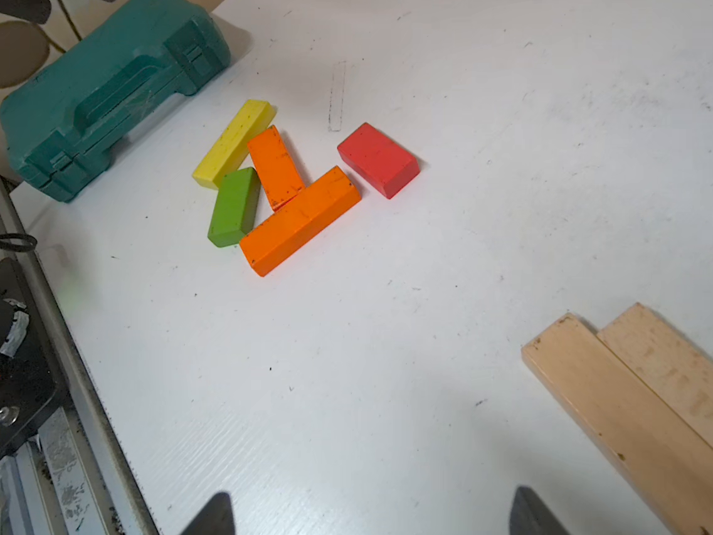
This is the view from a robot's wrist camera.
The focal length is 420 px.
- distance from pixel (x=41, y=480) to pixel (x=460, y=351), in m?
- 0.286 m
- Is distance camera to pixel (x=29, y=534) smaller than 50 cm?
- yes
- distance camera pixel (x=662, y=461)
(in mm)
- 161 mm.
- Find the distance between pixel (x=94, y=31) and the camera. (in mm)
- Estimated at 518 mm.
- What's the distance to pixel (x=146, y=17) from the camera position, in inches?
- It's 19.0 in away.
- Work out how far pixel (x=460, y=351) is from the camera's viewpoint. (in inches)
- Approximately 8.8 in.
